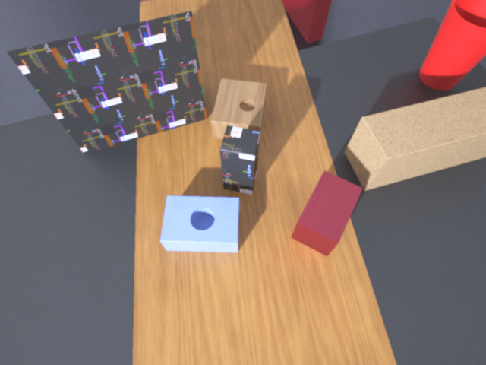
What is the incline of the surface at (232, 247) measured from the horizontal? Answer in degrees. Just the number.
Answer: 90
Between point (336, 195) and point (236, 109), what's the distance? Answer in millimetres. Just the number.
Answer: 147
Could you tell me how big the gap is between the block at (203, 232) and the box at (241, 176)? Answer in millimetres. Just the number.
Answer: 19
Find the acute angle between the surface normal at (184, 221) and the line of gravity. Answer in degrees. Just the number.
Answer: 0
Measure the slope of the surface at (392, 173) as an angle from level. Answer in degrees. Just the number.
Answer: 90
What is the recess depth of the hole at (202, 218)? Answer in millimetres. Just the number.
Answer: 19
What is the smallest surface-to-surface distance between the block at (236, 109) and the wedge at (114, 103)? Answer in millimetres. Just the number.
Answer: 12
